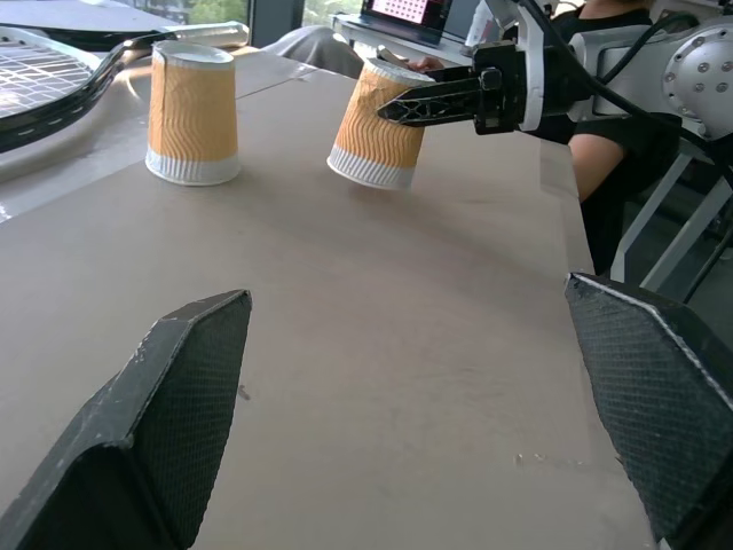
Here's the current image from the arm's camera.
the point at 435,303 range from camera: 27.4 centimetres
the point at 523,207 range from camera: 42.9 centimetres
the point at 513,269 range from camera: 32.8 centimetres
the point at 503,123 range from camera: 31.1 centimetres
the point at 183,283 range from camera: 23.5 centimetres
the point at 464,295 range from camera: 28.8 centimetres
